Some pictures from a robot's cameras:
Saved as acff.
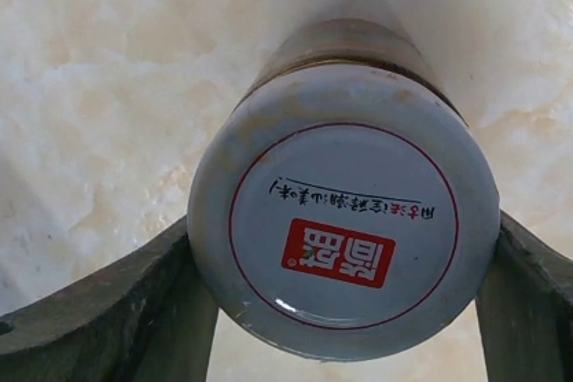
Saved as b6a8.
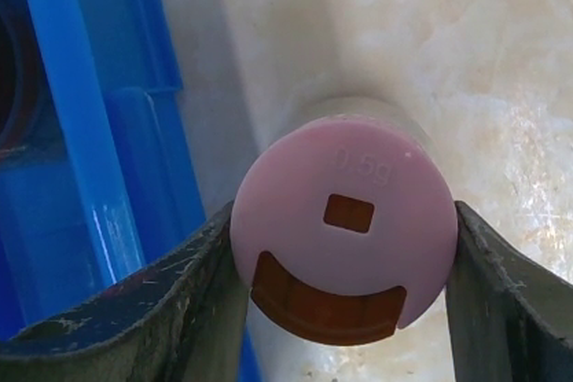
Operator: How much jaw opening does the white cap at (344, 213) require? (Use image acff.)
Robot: ~60 millimetres.
